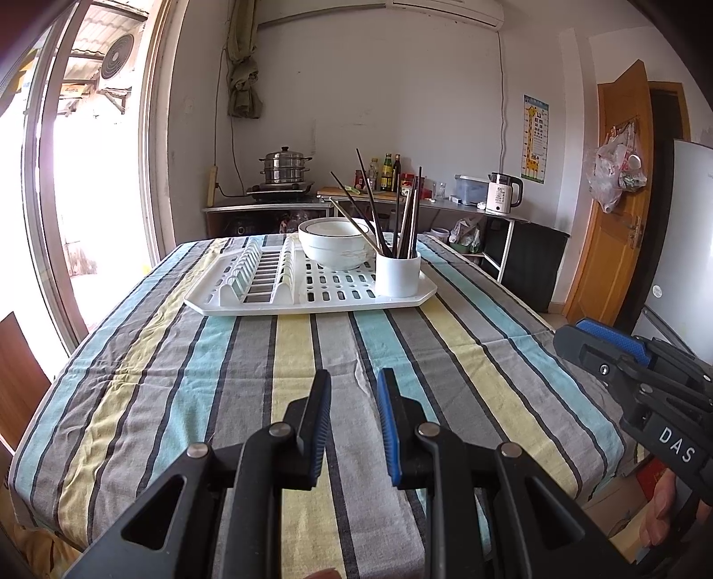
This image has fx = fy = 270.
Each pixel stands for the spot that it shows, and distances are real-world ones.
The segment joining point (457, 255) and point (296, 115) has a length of 1.53 meters.
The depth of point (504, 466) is 0.06 meters.
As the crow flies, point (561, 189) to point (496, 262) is 0.96 meters.
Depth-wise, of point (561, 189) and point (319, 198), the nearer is point (319, 198).
